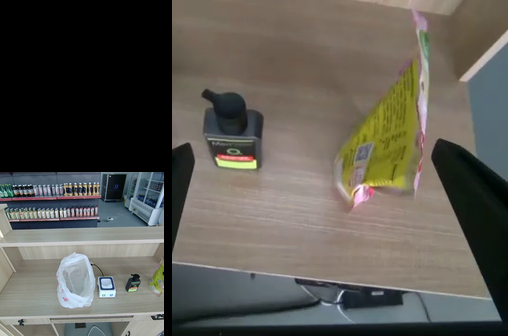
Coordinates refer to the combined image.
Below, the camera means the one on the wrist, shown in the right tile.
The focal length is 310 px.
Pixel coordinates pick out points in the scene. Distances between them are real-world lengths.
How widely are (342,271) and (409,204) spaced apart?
135 millimetres

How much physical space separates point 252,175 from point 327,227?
124 mm

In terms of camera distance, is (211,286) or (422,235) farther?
(211,286)

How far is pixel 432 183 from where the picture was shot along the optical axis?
471 mm

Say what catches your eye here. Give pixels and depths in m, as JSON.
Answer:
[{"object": "pouch", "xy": [387, 131], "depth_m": 0.338}]

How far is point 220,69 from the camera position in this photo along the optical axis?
17.51 inches

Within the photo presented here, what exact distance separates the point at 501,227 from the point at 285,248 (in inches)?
12.79

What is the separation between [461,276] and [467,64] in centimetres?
33.9

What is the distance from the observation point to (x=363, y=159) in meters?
0.356

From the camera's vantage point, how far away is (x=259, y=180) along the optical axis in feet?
1.333

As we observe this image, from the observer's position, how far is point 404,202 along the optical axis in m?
0.450

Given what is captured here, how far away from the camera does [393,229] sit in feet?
1.418

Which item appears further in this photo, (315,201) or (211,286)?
(211,286)

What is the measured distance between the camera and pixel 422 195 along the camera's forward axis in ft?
1.510

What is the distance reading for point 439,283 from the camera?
1.385 feet

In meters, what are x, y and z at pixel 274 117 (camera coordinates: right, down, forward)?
(-0.098, -0.076, 0.445)

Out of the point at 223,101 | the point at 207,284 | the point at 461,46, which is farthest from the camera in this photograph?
the point at 207,284

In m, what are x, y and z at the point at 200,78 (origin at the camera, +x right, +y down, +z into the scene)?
(-0.208, -0.135, 0.431)
